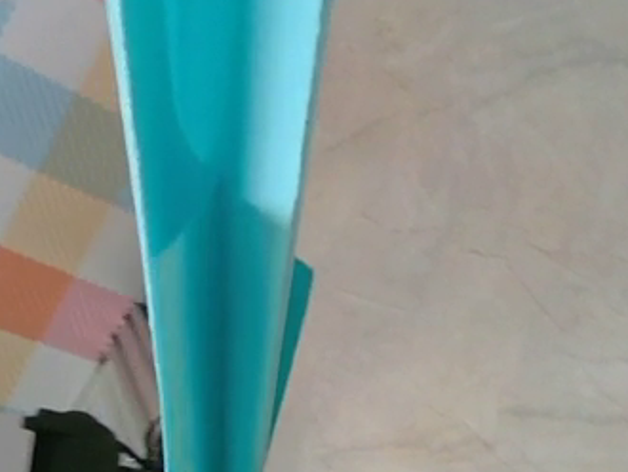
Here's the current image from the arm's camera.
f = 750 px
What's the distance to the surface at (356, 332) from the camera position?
49.8 centimeters.
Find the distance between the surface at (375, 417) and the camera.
45.2 centimeters.
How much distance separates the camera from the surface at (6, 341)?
75.8 centimeters.
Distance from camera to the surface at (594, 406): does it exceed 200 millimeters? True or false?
True.
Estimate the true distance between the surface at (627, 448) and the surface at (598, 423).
1.7 centimeters.
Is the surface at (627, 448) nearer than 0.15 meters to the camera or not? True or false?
False.
